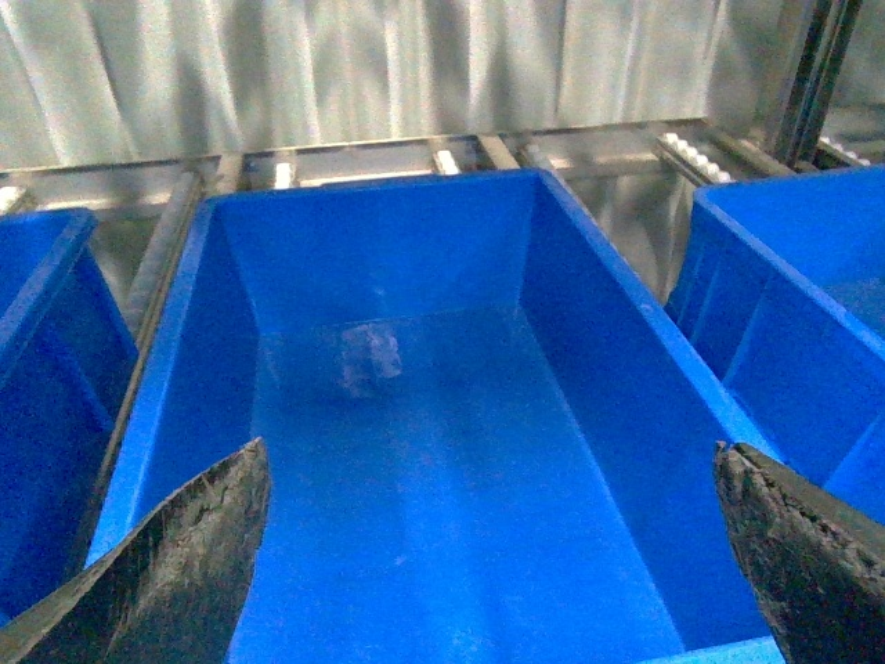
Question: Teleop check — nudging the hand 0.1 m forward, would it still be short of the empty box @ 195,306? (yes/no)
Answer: yes

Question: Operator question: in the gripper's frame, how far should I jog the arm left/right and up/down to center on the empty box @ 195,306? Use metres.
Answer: It's 0.214 m left and 0.134 m down in the gripper's frame.

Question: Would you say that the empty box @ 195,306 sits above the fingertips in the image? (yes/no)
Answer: Yes.

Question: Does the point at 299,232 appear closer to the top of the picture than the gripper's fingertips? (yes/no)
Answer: Yes.

